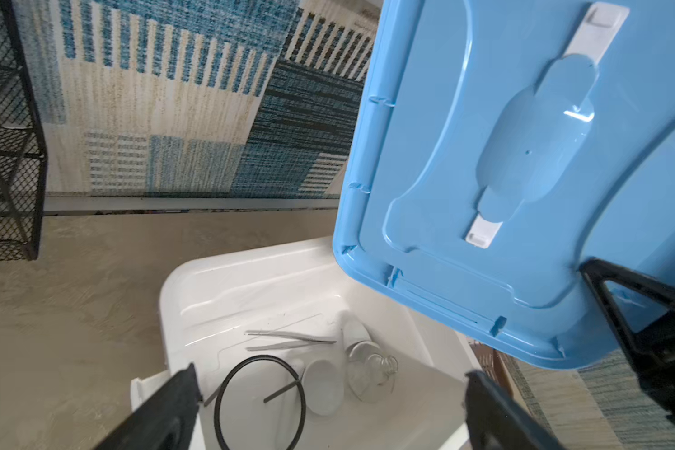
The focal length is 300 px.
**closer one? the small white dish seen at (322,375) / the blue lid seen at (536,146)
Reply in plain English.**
That would be the blue lid.

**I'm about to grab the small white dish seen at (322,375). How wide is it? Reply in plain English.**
roughly 2.3 in

